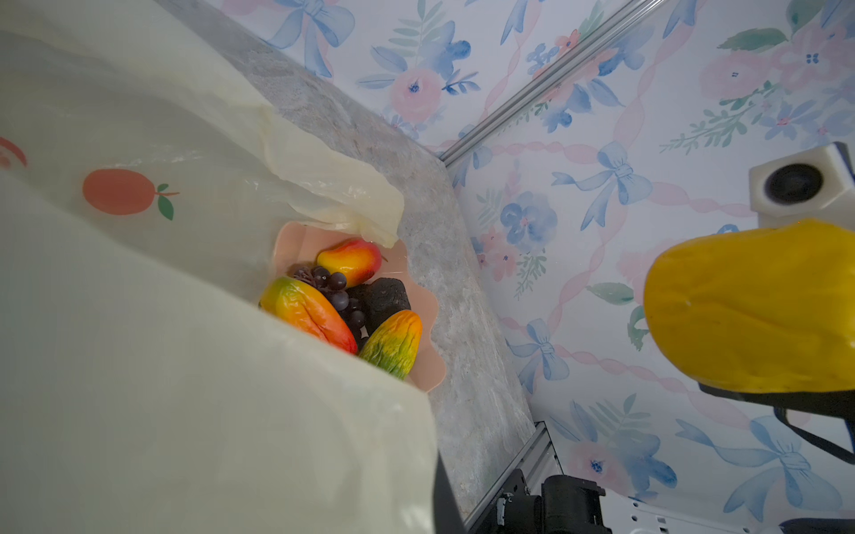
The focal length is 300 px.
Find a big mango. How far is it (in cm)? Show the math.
Pixel: (292, 301)
Edge pixels: (267, 287), (351, 332)
Apparent size = √((351 - 267)² + (332 - 287)²) = 95 px
Real size ≈ 7.6 cm
Distance = focal length × real size / apparent size = 300 × 7.6 / 95 = 24.0 cm
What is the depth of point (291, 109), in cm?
45.7
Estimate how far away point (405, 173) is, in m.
0.67
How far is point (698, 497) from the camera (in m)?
0.57
